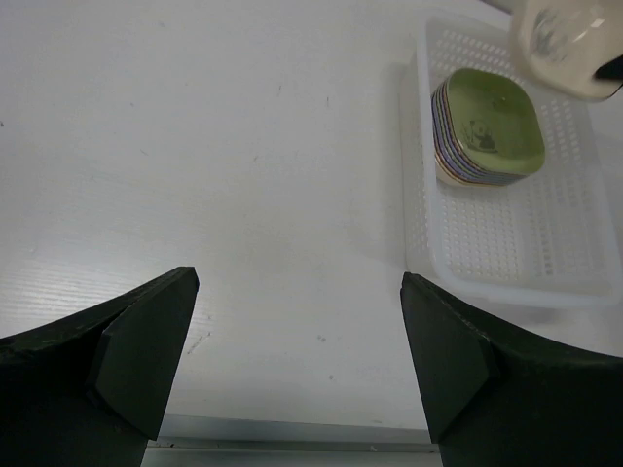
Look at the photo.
- farther from lens, point (244, 279) or point (576, 135): point (576, 135)
- point (63, 66) depth estimate: 389mm
- farther item, point (217, 433) vs point (480, 436): point (217, 433)
- point (244, 279) to point (480, 436) dist: 328mm
- sensor-to-point (84, 63) distance: 398mm
